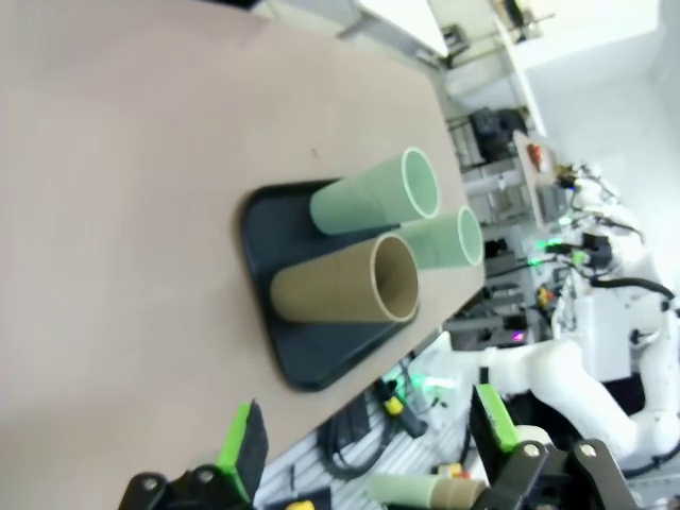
Q1. Need depth of the point at <54, 201> from the camera. Give it in centimetres. Tell me briefly.
A1. Roughly 28.0 centimeters.

Q2. Checking: how far is the point at <164, 233> from my camera right now (centimetres)? Tell me briefly.
A2. Maybe 36.5 centimeters.

Q3. Let me know the depth of the point at <203, 478>. Give it in centimetres. Tell me briefly.
A3. Somewhere near 8.5 centimeters.

Q4. How much distance separates the camera from the point at <485, 304> (centimetres)? Tell me briefly.
A4. Roughly 258.5 centimeters from the viewpoint.

Q5. Which is at less depth: the point at <476, 167> or the point at <285, 284>? Tell me briefly.
A5. The point at <285, 284>.

Q6. How far away from the viewer does the point at <561, 320> sit (centimetres)? Tell me briefly.
A6. Estimated at 220.5 centimeters.

